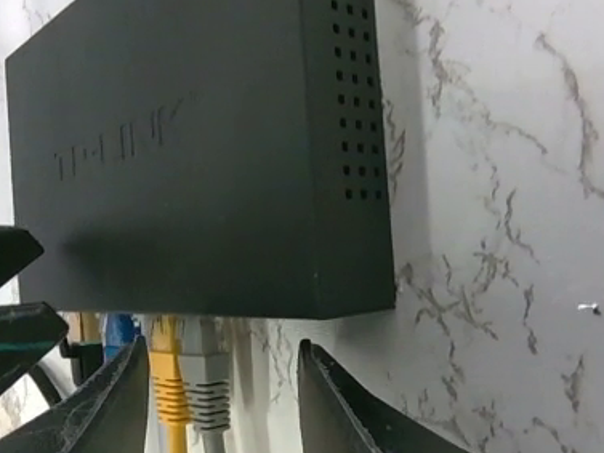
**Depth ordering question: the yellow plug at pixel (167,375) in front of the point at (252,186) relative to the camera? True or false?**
false

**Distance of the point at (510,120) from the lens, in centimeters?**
approx. 12.5 cm

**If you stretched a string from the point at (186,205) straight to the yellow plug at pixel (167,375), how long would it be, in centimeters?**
approx. 5.4 cm

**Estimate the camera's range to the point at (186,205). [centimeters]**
approx. 15.5 cm

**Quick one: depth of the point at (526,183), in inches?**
approx. 4.8 in

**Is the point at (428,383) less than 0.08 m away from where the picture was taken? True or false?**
false

